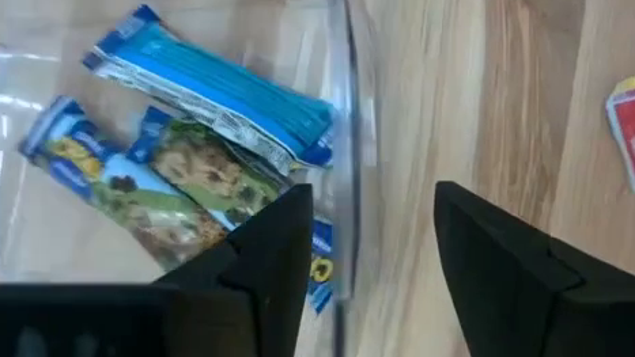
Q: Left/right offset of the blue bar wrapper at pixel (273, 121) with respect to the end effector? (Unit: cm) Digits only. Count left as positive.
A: +3.7
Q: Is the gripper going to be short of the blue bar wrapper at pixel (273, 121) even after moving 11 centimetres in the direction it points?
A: nope
